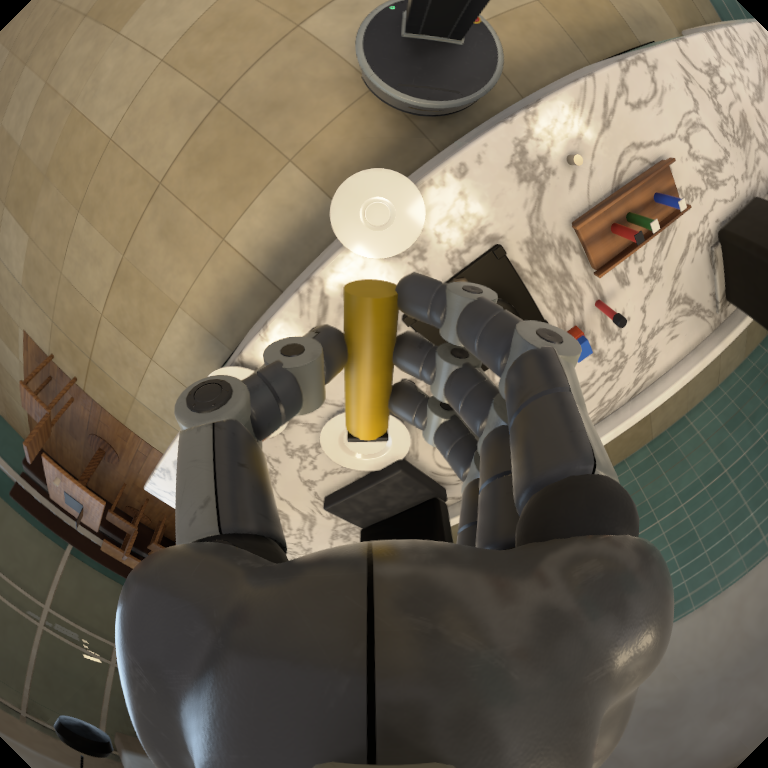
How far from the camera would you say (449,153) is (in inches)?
29.97

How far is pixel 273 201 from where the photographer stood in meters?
1.312

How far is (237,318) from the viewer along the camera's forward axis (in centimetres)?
169.5

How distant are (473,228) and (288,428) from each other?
27.61 inches

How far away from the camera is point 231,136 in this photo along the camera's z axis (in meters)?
1.076

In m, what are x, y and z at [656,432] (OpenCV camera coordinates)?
(2.917, 0.519, 2.444)

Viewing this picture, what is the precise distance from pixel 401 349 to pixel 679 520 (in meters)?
3.496

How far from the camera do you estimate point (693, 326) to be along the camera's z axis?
0.655 m

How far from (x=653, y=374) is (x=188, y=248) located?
2.211 m

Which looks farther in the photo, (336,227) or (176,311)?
(176,311)

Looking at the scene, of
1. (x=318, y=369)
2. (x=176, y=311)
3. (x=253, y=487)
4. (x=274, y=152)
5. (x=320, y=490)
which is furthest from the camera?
(x=176, y=311)

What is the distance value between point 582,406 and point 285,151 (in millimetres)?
1646

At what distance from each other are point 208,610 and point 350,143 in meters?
1.617

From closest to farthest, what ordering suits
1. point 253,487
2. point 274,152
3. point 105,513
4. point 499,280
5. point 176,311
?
point 253,487 → point 499,280 → point 274,152 → point 176,311 → point 105,513

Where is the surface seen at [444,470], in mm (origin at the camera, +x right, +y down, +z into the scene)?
(199, 284, 993)

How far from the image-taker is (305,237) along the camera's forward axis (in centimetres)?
143.9

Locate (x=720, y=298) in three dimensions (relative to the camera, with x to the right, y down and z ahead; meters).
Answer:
(1.079, -0.274, 0.560)

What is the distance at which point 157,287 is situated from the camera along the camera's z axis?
1.528 metres

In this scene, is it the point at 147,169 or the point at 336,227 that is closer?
the point at 336,227

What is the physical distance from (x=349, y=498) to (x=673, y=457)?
11.026 ft

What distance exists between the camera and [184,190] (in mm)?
1210

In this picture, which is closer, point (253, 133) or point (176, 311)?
point (253, 133)

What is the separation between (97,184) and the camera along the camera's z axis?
41.56 inches
